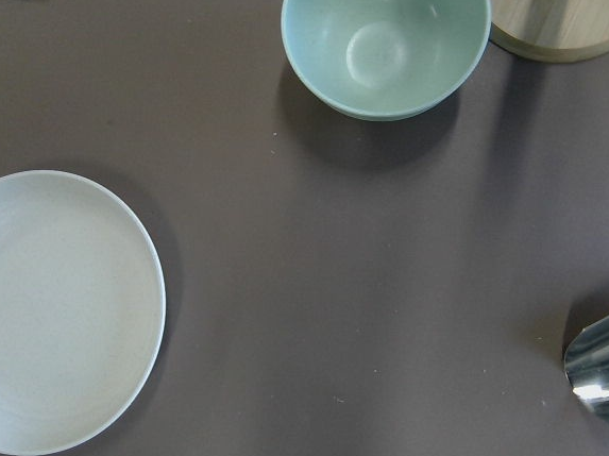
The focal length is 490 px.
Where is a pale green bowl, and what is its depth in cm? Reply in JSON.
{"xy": [381, 47], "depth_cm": 36.6}
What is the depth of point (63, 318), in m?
0.369
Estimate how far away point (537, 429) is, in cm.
33.2
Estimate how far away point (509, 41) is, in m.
0.361
